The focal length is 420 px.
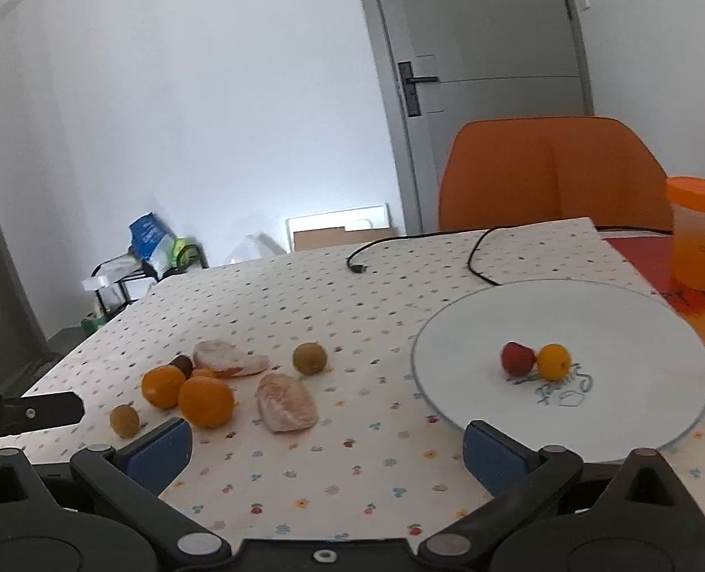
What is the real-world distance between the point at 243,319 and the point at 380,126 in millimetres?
1425

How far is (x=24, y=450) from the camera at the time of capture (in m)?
0.28

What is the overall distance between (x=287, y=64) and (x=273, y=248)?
0.85 metres

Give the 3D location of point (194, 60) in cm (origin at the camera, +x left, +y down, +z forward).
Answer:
(70.2, -105.7, 165.9)

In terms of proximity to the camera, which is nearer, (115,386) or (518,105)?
(115,386)

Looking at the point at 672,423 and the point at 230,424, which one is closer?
the point at 672,423

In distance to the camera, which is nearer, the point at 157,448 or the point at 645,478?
the point at 645,478

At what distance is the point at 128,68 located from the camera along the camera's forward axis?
169.4 centimetres

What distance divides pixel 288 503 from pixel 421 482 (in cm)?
7.6

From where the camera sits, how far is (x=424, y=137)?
65.33 inches

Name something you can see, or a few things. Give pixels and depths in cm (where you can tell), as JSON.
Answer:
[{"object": "orange chair", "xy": [552, 173], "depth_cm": 73.6}, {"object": "small orange fruit", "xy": [553, 361], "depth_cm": 25.8}, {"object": "black cable", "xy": [470, 263]}, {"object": "orange-lidded cup", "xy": [704, 242]}, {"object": "red fruit", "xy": [518, 358], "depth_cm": 27.0}, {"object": "white plate", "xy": [597, 315], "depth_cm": 29.8}]

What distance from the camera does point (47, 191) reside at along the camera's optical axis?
201.4 centimetres

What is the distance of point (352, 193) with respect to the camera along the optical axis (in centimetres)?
181.7

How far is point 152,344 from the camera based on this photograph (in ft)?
1.48

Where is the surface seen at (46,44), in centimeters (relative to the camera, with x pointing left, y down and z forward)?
(169.3, -144.0, 164.6)

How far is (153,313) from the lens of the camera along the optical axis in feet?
1.78

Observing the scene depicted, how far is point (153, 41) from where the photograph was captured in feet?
5.34

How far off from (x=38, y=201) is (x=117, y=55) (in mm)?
1047
